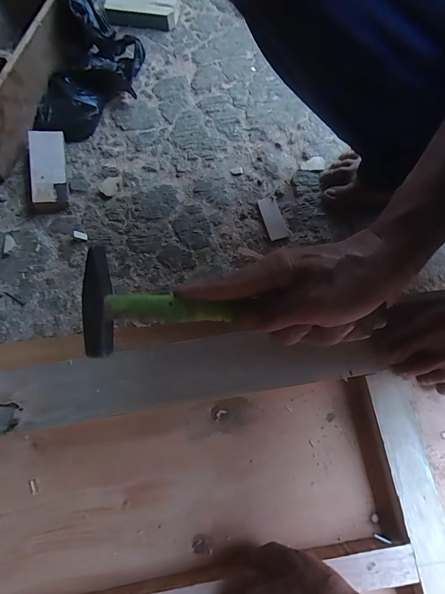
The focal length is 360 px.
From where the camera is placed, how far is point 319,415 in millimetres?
419

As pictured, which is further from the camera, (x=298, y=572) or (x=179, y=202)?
(x=179, y=202)

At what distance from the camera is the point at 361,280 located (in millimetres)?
238

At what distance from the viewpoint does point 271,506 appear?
395 mm

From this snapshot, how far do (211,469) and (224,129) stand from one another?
519mm

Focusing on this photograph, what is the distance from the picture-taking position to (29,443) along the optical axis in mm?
410

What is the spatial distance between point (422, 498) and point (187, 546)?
9.70 inches

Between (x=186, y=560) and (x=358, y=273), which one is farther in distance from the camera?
(x=186, y=560)

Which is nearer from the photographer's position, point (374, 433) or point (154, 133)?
point (374, 433)

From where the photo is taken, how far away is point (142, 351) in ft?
1.351

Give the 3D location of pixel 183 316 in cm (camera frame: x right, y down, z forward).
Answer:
(-3.1, 1.6, 29.3)

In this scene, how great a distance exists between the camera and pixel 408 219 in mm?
239

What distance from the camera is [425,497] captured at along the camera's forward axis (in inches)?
14.40

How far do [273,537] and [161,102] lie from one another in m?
0.658

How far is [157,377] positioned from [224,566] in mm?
206

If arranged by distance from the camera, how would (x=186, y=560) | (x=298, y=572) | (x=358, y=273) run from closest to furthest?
(x=358, y=273), (x=298, y=572), (x=186, y=560)

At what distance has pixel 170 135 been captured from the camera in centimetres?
61.6

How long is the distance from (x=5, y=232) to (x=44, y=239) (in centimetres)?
6.1

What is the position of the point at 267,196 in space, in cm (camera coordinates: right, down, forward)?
(7.2, -16.2, 58.5)

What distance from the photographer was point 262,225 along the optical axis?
57.2cm

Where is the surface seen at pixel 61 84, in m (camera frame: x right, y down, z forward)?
(-0.258, -0.341, 0.584)

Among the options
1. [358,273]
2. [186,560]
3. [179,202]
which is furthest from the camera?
[179,202]

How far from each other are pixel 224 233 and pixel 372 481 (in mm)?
379
